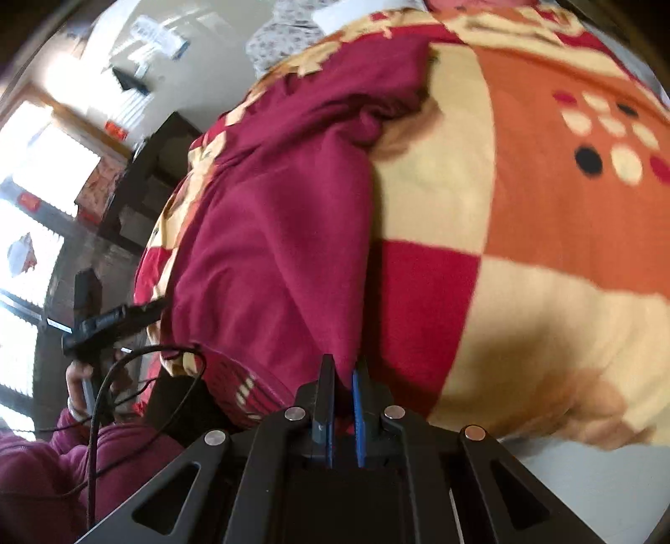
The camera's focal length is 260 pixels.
**Question:** How far are the point at (289, 260) and the blanket at (523, 217) from each other? A rough figure will do.
**Answer:** 154mm

**Question:** Compute the depth of the point at (196, 111) in camera coordinates. A rough figure will do.
**Answer:** 1298mm

**Question:** Say how far the point at (196, 111) is from the point at (395, 259). A rough figure will do.
**Answer:** 2032mm

**Question:** Give an estimate of the distance between the point at (184, 411) and the point at (449, 269). A rough figure will do.
**Answer:** 322mm

